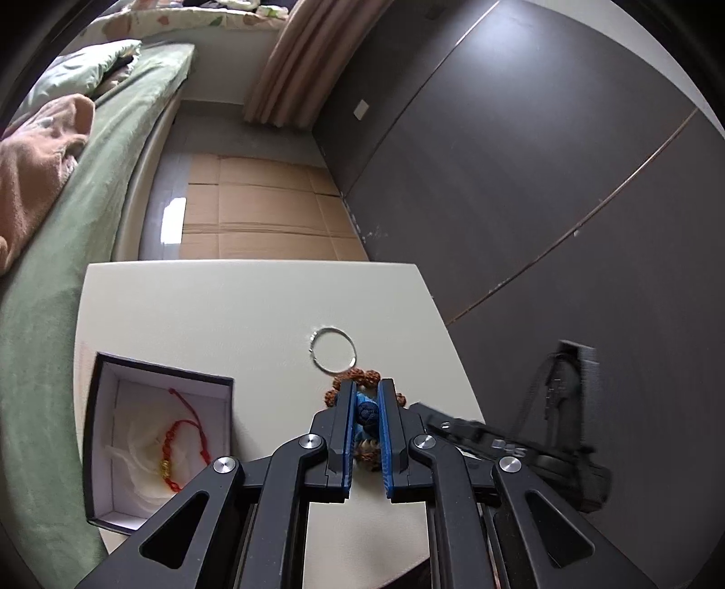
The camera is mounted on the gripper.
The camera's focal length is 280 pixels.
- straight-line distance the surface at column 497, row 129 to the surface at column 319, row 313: 70.1cm
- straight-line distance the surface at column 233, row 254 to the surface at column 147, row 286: 62.9cm
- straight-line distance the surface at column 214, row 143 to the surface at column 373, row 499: 141.3cm
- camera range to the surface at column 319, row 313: 29.4cm
